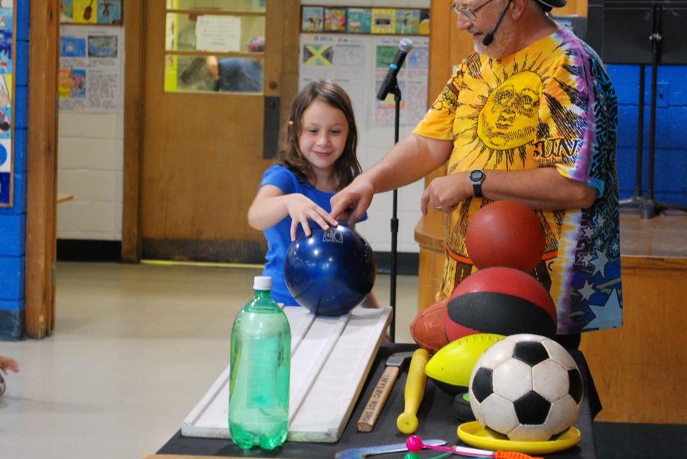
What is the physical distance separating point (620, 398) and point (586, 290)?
1855mm

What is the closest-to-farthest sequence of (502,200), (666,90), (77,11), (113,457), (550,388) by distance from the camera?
(550,388) → (502,200) → (113,457) → (666,90) → (77,11)

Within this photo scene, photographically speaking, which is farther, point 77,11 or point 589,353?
point 77,11

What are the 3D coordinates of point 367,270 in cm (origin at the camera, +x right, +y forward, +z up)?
(5, 242, -9)

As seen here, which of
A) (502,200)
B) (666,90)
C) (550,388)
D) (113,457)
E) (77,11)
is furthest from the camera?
(77,11)

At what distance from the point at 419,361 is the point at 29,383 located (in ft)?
11.0

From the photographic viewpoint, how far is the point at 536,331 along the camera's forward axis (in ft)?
6.38

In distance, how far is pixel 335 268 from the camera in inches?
92.0

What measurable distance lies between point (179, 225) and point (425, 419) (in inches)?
266

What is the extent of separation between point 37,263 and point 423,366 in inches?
164

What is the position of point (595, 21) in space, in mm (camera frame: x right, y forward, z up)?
(1107, 4926, 916)

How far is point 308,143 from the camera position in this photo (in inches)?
116

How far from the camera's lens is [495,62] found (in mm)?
2371

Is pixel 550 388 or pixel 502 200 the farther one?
pixel 502 200

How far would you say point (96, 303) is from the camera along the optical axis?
6.85 meters

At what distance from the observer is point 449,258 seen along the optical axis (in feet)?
8.19

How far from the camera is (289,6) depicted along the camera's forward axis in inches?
318

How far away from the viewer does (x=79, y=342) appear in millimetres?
5775

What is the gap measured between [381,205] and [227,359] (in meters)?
3.05

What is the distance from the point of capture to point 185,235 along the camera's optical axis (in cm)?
847

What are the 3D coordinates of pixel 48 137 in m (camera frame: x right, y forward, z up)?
(-1.50, 5.79, 0.47)

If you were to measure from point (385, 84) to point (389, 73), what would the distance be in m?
0.05

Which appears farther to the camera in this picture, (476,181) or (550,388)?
(476,181)
